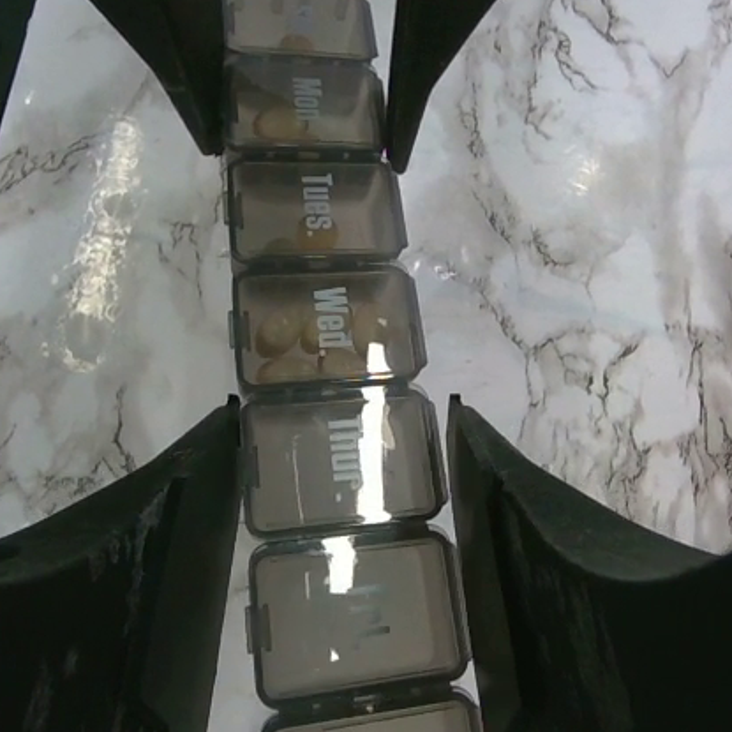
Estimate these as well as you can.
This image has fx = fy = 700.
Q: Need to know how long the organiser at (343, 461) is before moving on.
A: That's around 38 millimeters.
